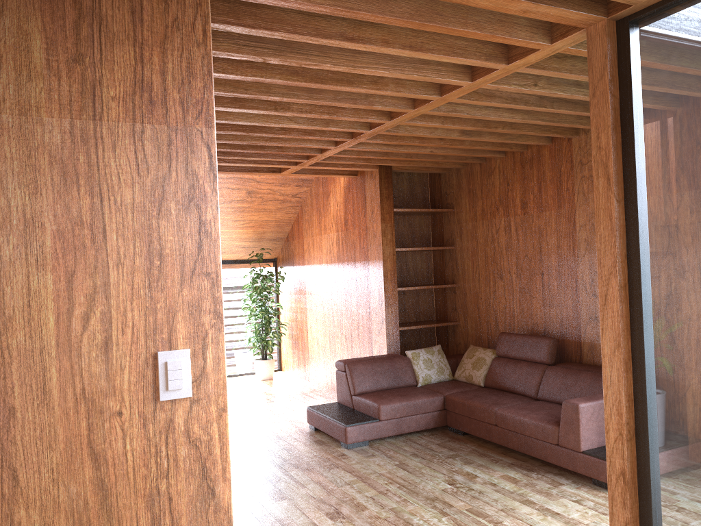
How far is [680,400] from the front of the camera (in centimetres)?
225

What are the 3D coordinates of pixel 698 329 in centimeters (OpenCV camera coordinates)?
(121, 23, 218)

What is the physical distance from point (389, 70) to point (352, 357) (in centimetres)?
394

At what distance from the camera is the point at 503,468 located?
13.1ft

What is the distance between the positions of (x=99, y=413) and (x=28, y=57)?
0.87 m

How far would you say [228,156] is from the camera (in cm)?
482

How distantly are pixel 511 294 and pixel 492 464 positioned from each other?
5.75ft

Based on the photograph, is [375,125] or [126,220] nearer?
[126,220]

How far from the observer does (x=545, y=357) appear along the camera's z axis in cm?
469

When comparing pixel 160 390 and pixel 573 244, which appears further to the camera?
pixel 573 244

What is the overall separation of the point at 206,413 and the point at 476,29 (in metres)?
1.81

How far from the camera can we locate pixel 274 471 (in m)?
4.16

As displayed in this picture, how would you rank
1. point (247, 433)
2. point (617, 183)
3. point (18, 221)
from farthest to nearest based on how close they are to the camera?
point (247, 433), point (617, 183), point (18, 221)

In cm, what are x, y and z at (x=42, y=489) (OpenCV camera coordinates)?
(-75, 53, 143)

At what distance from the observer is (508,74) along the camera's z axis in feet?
9.91

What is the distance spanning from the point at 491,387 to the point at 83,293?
13.6 ft

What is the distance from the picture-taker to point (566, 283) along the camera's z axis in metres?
4.80

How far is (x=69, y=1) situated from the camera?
148 centimetres

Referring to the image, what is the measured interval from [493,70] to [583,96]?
0.82 m

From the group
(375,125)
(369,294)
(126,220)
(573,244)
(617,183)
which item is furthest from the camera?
(369,294)

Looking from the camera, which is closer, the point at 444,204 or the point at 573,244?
the point at 573,244

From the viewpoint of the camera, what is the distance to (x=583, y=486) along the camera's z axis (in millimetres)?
3624

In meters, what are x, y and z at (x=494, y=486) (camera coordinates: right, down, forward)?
(0.82, 1.34, 3.69)
